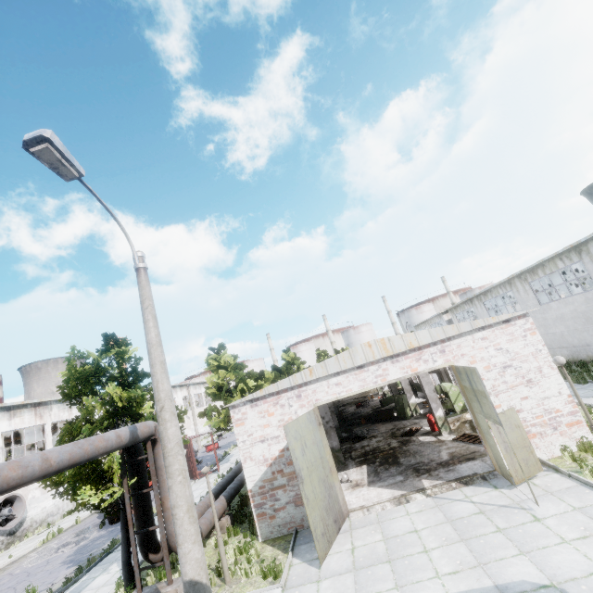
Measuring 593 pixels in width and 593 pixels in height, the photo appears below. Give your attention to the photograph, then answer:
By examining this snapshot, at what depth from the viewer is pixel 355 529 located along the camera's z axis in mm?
9930

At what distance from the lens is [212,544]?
12008mm

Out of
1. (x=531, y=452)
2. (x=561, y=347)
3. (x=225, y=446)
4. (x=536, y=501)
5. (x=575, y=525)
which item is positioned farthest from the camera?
(x=225, y=446)

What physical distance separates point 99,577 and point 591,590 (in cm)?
1642

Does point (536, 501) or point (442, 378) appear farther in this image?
point (442, 378)

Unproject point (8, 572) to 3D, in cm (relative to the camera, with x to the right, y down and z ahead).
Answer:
(-1586, 1519, 1634)

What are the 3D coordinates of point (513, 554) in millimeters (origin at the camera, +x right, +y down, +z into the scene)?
(5047, 5994, 6887)

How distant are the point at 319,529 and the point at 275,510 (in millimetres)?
2932

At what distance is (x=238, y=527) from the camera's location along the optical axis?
12250 millimetres

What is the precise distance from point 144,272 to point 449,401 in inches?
775

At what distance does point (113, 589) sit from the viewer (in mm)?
10750

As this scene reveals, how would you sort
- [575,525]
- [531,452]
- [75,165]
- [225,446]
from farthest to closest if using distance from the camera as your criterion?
[225,446] → [531,452] → [575,525] → [75,165]

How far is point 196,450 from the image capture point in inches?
1357

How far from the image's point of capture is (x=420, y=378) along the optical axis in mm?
16688

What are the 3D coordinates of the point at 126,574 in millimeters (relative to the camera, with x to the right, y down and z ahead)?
(-5869, 9579, 10234)

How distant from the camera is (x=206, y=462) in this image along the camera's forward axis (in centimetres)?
3008

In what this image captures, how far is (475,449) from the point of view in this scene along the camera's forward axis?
12.9 m

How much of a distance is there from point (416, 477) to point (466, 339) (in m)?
5.96

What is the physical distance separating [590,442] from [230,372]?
21.7 meters

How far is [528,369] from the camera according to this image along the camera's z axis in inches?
442

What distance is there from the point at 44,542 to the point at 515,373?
97.2 ft

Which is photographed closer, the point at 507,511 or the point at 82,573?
the point at 507,511

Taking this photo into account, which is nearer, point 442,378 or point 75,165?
point 75,165
